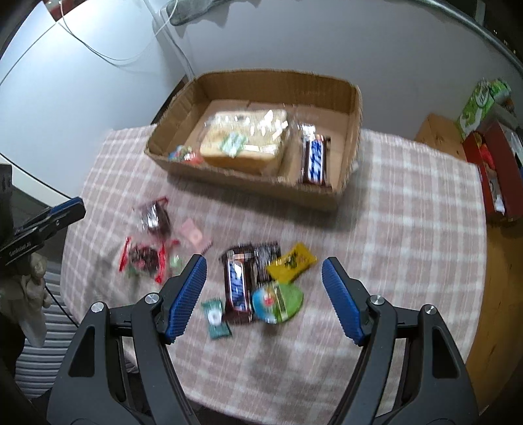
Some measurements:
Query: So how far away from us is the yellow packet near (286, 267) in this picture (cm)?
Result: Around 19.9 centimeters.
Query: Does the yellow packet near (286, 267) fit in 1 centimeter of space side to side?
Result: No.
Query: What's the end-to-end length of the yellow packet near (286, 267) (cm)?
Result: Around 4.8 centimeters.
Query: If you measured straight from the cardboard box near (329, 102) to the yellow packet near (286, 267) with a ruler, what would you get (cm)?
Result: Around 22.9 centimeters.
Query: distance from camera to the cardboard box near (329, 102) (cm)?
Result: Around 25.0 centimeters.
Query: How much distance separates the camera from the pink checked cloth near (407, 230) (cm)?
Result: Around 19.0 centimeters.
